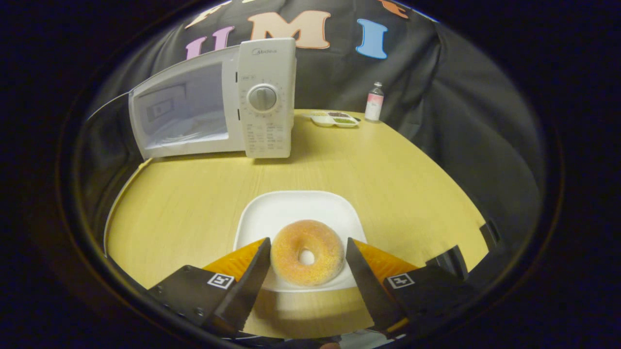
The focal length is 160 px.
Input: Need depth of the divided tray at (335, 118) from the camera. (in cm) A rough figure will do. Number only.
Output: 49
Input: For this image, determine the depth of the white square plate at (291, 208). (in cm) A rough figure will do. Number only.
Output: 20
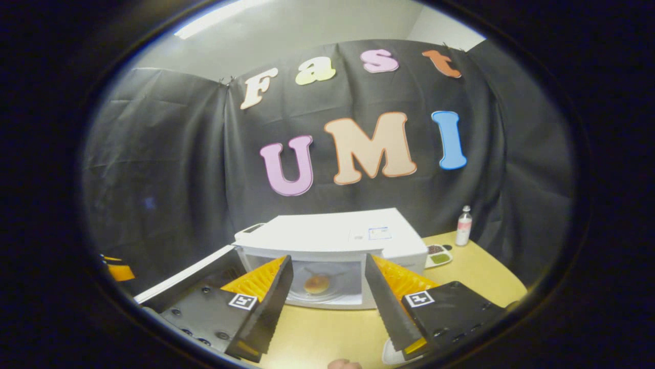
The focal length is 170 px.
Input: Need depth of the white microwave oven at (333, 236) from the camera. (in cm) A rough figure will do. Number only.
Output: 36
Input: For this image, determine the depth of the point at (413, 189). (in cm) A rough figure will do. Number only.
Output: 66
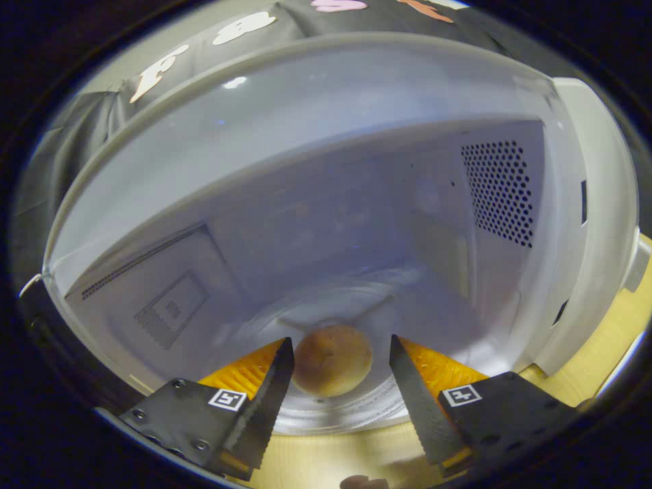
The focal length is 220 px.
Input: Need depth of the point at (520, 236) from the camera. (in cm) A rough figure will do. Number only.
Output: 8
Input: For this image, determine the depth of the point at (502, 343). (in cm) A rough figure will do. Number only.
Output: 11
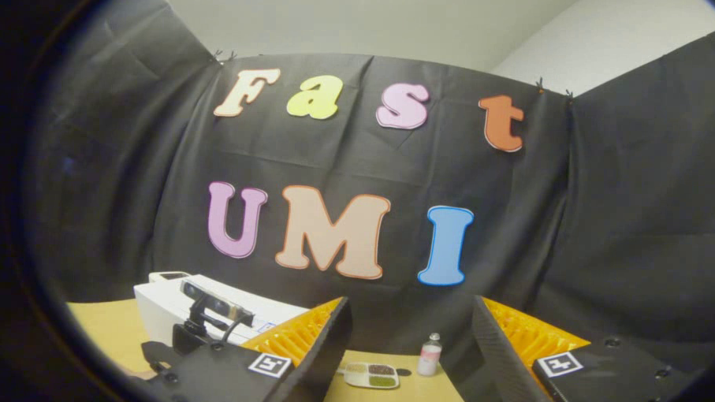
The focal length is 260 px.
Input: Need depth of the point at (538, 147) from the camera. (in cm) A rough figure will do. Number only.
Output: 79
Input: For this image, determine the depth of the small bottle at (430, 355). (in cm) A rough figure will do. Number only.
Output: 61
